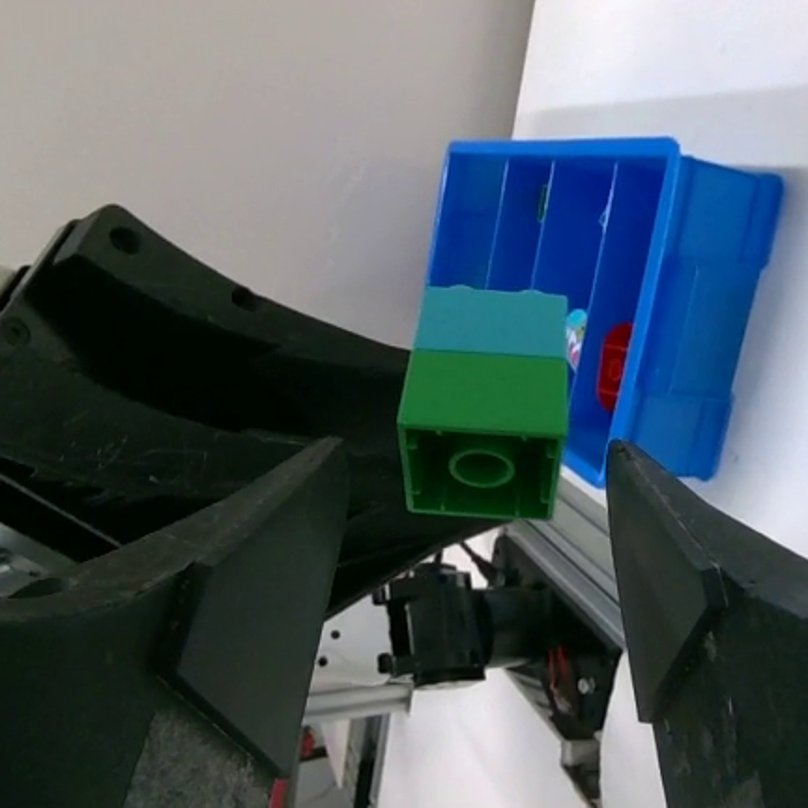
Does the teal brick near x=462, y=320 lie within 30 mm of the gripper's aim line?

yes

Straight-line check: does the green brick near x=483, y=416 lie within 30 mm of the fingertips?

yes

